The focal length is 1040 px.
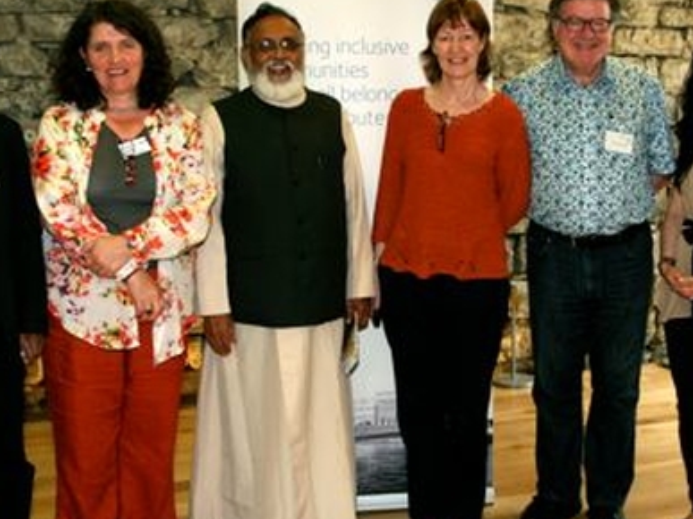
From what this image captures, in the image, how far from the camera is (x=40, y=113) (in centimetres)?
483

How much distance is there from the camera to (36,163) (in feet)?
8.62

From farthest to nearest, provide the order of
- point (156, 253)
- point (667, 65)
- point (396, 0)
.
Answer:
point (667, 65)
point (396, 0)
point (156, 253)

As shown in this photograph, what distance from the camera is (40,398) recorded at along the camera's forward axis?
16.0 ft

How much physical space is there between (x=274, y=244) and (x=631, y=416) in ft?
4.08

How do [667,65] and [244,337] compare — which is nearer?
[244,337]

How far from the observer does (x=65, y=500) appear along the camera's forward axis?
2830 millimetres

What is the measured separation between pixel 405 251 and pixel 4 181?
43.0 inches

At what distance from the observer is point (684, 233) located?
9.93ft

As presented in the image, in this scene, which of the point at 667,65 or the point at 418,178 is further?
the point at 667,65

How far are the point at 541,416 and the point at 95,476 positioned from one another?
1.36 meters

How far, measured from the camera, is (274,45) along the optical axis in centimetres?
286

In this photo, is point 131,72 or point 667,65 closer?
point 131,72

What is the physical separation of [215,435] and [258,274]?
51 centimetres

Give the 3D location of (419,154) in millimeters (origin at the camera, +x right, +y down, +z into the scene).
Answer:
(208, -296, 2939)

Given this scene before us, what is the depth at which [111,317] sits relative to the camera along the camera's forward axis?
2.68 m

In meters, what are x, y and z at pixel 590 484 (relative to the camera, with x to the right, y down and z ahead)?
(0.77, 0.71, 3.29)

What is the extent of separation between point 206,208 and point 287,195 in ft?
0.86

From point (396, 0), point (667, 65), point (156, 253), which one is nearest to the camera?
point (156, 253)

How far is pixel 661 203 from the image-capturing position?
5.72 meters

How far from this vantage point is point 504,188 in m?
2.99

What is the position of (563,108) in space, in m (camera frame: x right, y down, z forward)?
(0.64, -0.45, 3.05)

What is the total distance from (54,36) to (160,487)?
8.64 ft
